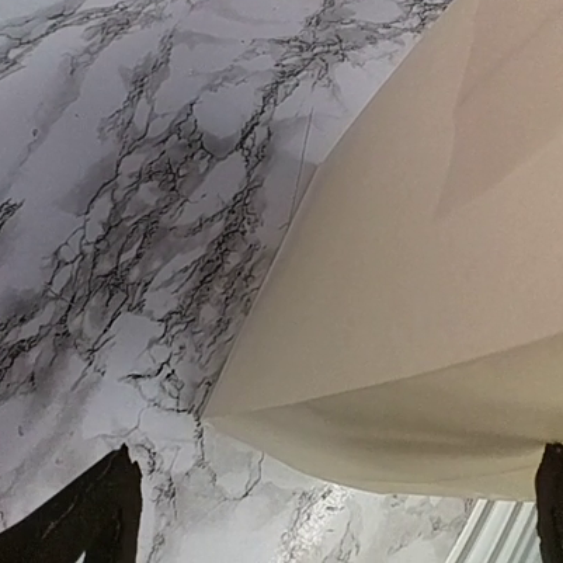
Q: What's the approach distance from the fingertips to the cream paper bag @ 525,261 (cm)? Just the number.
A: 1.2
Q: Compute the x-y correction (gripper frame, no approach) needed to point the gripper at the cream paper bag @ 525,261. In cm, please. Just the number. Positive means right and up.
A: 3.5, 4.7
